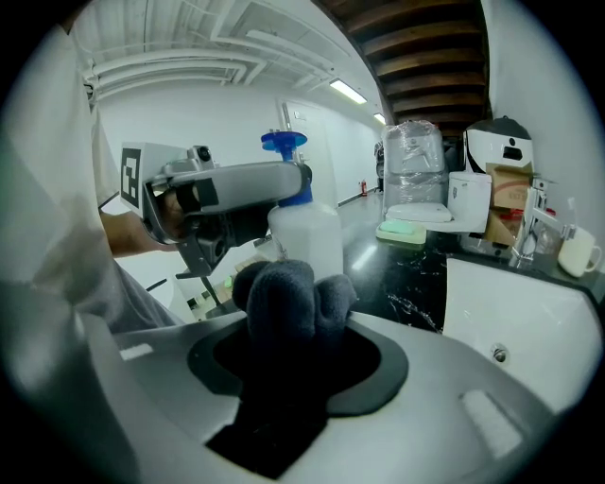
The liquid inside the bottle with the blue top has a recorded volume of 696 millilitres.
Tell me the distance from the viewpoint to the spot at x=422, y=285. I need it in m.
Approx. 0.176 metres.
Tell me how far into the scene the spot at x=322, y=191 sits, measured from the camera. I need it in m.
Approx. 2.551 metres.
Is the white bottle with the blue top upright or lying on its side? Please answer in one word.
Upright
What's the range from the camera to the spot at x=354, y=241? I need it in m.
Approx. 0.357 metres.
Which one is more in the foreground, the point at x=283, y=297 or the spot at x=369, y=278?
The point at x=283, y=297.
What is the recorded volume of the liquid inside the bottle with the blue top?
The recorded volume of the liquid is 696 millilitres.
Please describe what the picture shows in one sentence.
A wide-angle view from a gripper shows a translucent white bottle with a blue pump top in front of dark padded fingers, with a white sink, a dark counter holding various items, and a wooden staircase overhead in the background.
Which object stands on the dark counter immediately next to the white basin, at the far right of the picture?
A white mug stands next to the basin at the far right.
